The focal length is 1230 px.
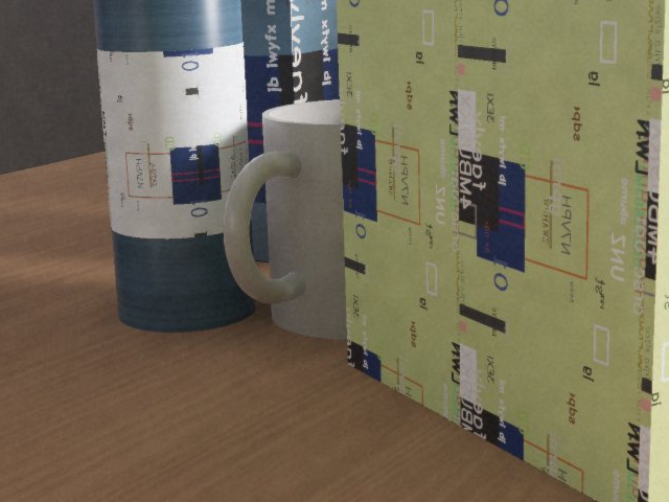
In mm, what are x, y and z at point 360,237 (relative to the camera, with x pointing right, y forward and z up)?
(9, 437, 5)

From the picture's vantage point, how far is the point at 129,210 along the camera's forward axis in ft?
1.634

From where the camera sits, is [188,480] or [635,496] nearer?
[635,496]

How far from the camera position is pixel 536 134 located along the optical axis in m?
0.342

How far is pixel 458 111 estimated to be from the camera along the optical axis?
1.224 ft

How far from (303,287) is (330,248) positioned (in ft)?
0.067

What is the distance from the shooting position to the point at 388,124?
16.10 inches

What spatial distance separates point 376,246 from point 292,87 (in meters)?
0.170

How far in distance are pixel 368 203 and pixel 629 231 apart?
130 mm

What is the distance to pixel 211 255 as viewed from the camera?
0.501 metres

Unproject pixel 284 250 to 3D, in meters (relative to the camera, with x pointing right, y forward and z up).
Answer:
(-0.020, 0.494, 0.000)

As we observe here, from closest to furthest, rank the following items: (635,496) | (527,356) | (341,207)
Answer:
(635,496)
(527,356)
(341,207)

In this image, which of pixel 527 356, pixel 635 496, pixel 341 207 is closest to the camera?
pixel 635 496

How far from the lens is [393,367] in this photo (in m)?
0.430

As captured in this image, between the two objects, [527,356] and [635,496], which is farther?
[527,356]

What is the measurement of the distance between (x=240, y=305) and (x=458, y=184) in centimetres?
16.3

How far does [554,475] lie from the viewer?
1.178 ft

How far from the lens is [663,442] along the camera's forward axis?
324 millimetres

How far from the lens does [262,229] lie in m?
0.605

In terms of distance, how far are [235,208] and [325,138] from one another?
0.045 metres

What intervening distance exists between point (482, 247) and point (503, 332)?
0.086 feet

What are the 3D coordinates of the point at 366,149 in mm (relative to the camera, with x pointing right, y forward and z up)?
(11, 424, 35)
